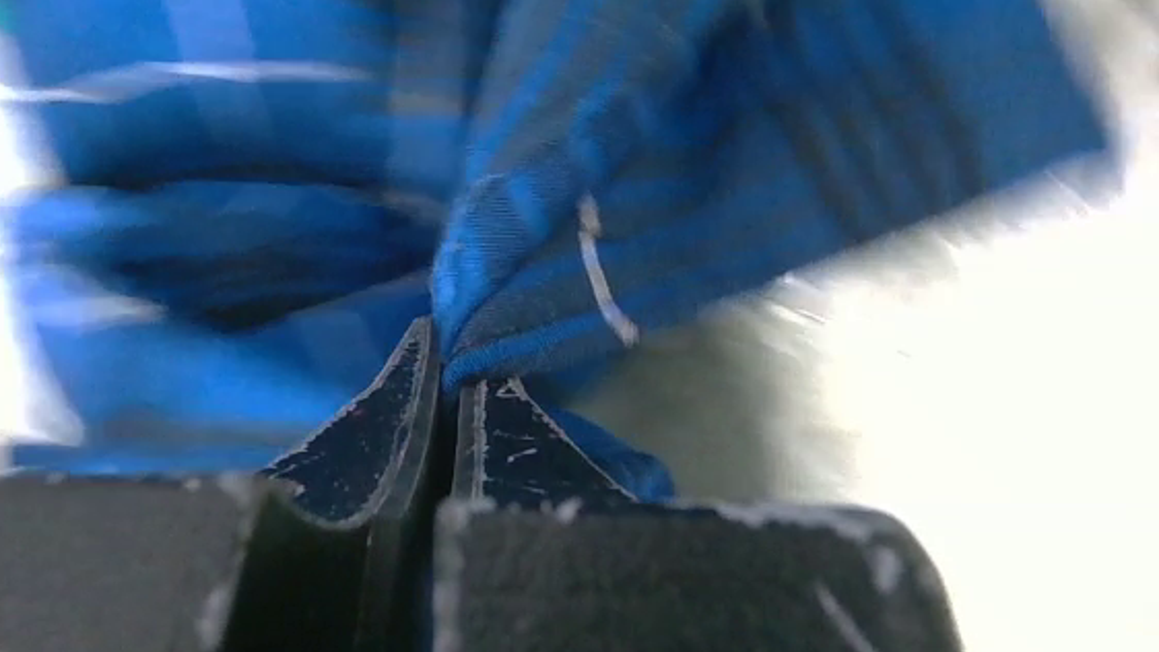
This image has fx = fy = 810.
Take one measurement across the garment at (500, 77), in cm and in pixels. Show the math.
Physical size ~ 28.5 cm
Edges: (23, 111), (1052, 38)
Apparent size = sqrt((1052 - 23)**2 + (111 - 38)**2) = 1032 px
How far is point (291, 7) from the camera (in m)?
0.21
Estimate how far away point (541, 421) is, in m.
0.10
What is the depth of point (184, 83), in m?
0.23
